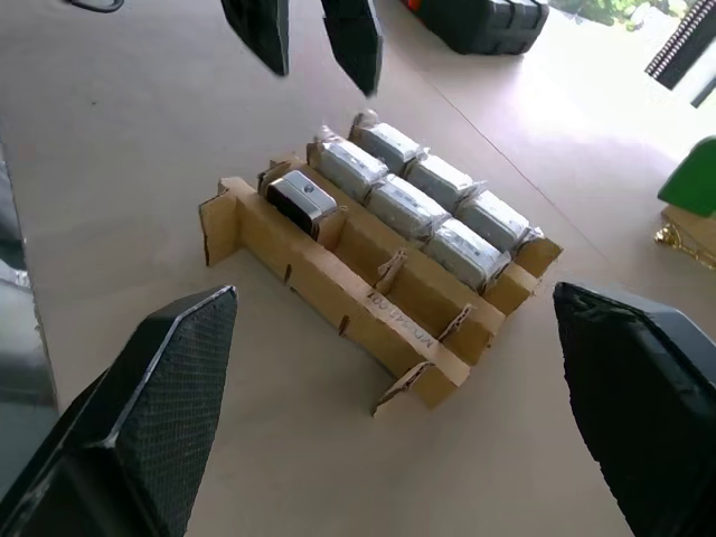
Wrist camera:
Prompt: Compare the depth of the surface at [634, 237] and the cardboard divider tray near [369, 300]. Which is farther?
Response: the surface at [634, 237]

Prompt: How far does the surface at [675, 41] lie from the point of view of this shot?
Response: 0.776 m

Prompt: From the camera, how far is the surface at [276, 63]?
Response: 0.215 m

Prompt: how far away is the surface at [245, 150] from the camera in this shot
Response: 0.342 m

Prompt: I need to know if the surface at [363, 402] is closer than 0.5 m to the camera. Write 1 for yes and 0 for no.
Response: 1

